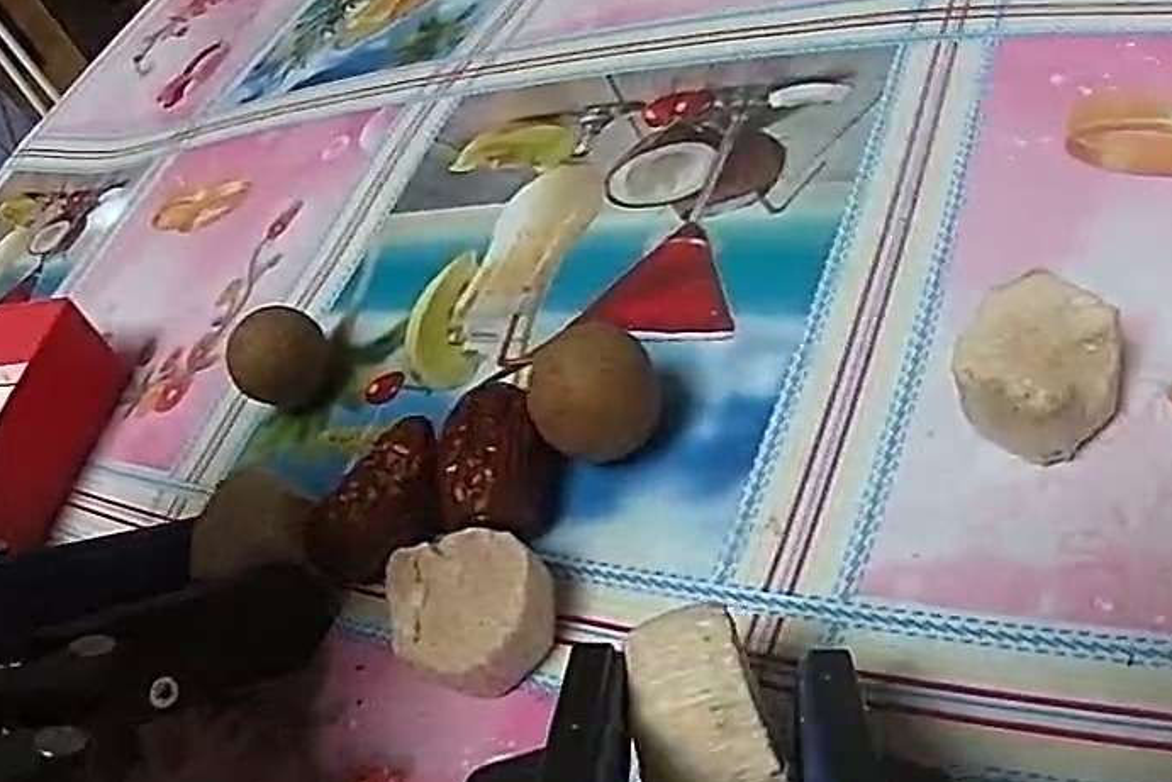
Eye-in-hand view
Claim one: the pale fruit chunk at (x=1038, y=357) sits left of the small brown round fruit at (x=596, y=396). Claim two: the pale fruit chunk at (x=1038, y=357) sits right of the small brown round fruit at (x=596, y=396). Which claim is true, the first claim or the second claim?
The second claim.
Moving a pointer leftward across the image, is the small brown round fruit at (x=596, y=396) reached after the pale fruit chunk at (x=1038, y=357)?
Yes.
